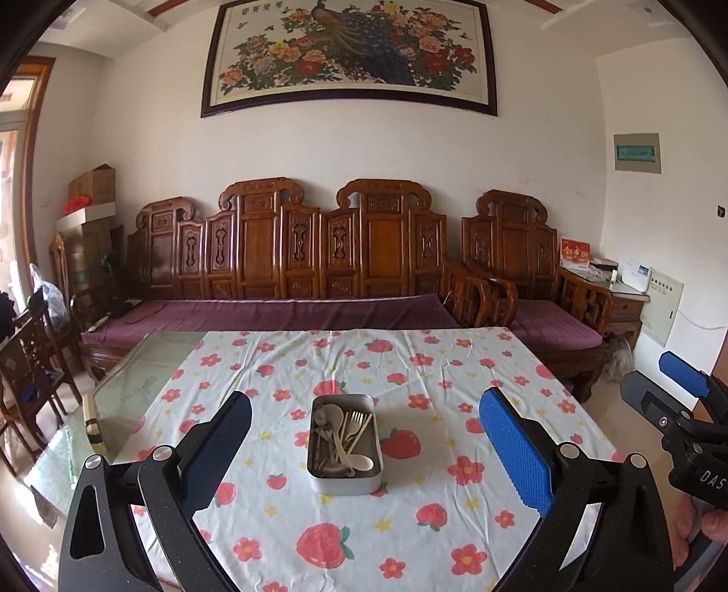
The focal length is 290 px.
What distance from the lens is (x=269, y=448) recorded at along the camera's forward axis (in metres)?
0.467

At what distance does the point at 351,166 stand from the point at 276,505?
1547mm

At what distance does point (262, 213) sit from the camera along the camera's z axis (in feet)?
4.881

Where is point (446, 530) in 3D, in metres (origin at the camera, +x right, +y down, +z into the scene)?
(0.125, 0.350, 0.307)

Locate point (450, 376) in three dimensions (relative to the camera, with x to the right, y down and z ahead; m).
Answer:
(0.226, 0.208, 0.703)

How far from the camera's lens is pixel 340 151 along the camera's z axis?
1.450m

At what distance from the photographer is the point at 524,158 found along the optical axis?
1449 mm

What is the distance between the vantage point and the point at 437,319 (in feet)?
4.157

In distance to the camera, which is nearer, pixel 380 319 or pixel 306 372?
pixel 306 372

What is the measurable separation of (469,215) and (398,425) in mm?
1388

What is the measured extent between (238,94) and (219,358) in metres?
1.525

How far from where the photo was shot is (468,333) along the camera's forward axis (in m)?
0.925

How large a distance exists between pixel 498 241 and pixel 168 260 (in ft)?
6.673

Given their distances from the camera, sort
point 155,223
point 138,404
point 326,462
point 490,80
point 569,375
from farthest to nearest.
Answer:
point 155,223, point 490,80, point 569,375, point 138,404, point 326,462

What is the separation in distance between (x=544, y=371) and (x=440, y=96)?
5.005ft

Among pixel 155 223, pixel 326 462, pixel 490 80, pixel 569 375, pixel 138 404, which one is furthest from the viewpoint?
pixel 155 223

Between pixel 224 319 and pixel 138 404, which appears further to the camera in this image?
pixel 224 319

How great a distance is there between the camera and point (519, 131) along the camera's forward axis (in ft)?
4.576

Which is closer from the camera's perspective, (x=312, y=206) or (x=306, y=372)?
(x=306, y=372)

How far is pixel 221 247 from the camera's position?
1504 millimetres

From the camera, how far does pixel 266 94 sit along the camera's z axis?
4.236 ft

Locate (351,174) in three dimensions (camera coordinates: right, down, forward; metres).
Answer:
(-0.068, -0.677, 1.492)

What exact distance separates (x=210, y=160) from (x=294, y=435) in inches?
64.41
